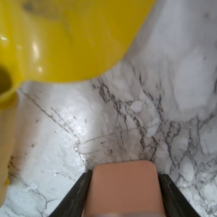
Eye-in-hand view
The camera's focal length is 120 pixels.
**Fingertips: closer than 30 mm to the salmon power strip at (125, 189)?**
yes

